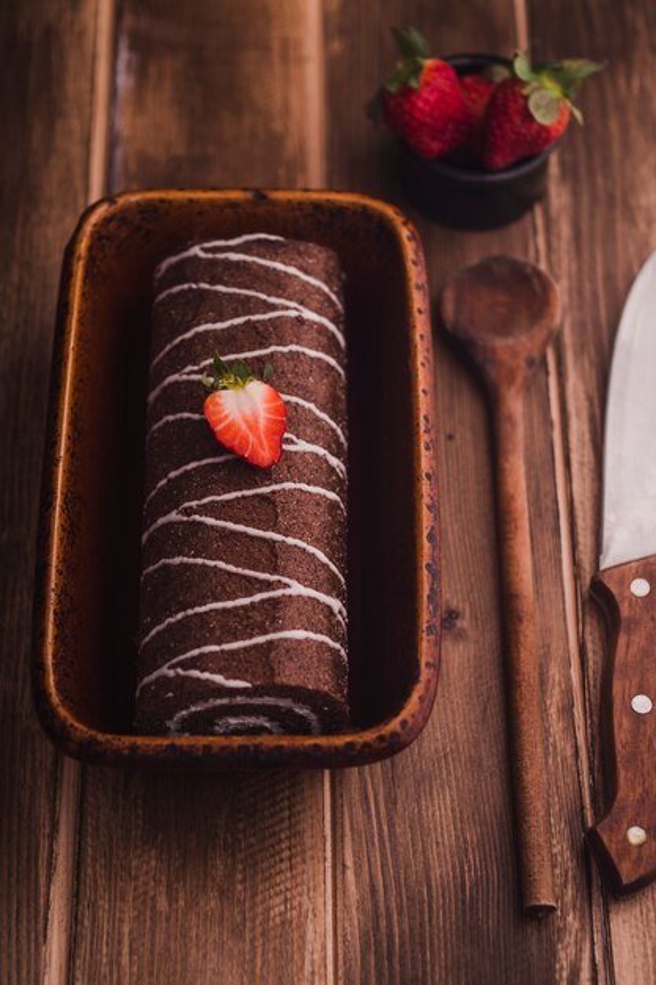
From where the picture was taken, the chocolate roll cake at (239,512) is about 0.637 meters away.
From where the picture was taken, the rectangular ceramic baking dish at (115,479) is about 0.692 meters away.
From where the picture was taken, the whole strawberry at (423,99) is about 0.704 meters away.
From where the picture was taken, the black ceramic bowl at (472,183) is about 0.724 meters away.
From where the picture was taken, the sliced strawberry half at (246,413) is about 0.636 meters away.
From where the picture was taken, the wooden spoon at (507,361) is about 0.733 meters away.
